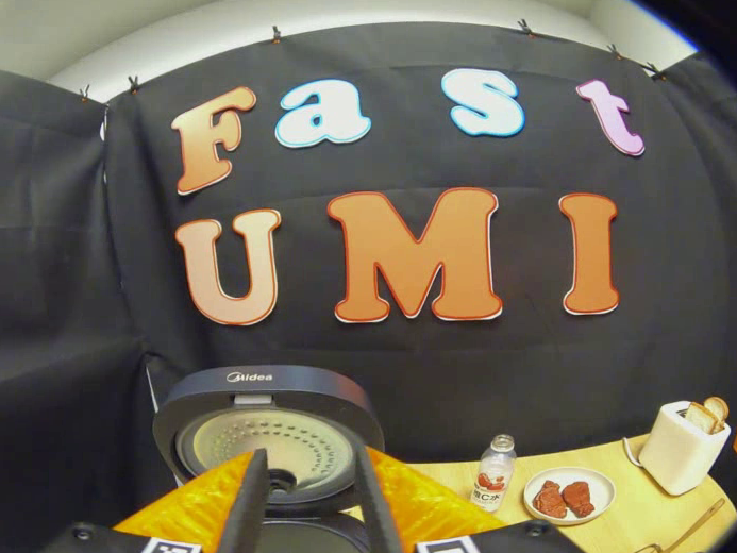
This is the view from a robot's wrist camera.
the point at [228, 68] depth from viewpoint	78.6 centimetres
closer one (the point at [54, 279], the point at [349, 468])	the point at [349, 468]
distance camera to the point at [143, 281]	84.4 centimetres
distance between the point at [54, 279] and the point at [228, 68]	85.1 centimetres
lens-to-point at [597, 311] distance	61.3 centimetres
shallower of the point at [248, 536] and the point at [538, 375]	the point at [248, 536]
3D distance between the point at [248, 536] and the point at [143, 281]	99.8 centimetres
